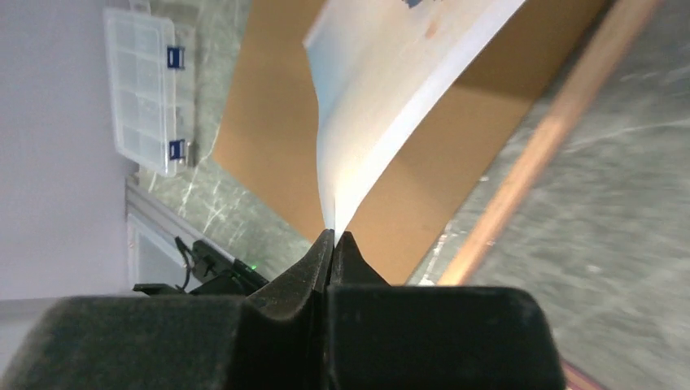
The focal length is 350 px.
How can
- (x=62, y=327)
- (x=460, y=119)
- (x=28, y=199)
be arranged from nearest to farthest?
(x=62, y=327), (x=460, y=119), (x=28, y=199)

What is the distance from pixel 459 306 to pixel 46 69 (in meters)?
0.61

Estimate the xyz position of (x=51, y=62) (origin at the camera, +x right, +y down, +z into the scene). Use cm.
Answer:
(-39.2, -17.1, 45.6)

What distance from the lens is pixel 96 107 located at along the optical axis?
1.727 feet

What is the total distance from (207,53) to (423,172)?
313 millimetres

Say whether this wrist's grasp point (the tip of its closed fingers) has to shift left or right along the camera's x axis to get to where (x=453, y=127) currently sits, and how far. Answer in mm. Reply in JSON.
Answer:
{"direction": "right", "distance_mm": 95}

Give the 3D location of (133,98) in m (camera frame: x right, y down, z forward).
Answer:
(-0.294, -0.128, 0.473)

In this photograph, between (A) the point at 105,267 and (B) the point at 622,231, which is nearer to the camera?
(B) the point at 622,231

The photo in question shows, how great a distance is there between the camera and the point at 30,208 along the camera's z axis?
1.682ft

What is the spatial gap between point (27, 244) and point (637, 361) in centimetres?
76.7

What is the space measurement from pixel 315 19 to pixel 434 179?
0.20 metres

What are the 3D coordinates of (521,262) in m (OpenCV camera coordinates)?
(0.149, 0.060, 0.306)

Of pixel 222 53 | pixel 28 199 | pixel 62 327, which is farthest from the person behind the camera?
pixel 28 199

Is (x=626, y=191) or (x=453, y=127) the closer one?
(x=626, y=191)

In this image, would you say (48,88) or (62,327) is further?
(48,88)

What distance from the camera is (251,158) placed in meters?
0.45

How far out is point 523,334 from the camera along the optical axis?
0.03 meters

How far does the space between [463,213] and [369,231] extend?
0.10 m

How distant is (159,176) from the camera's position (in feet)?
1.86

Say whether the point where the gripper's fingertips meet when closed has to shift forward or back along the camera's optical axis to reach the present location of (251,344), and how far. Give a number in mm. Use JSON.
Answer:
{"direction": "back", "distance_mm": 112}

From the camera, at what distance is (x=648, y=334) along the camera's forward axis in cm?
27.0

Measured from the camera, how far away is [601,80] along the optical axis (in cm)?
24.6

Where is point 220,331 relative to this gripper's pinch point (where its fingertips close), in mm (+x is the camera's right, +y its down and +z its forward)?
(-6, -6, -118)

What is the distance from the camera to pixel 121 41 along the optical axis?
1.495 feet

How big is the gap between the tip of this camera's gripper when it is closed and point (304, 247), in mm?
296

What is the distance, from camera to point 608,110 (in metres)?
0.25

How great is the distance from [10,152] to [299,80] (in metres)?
0.41
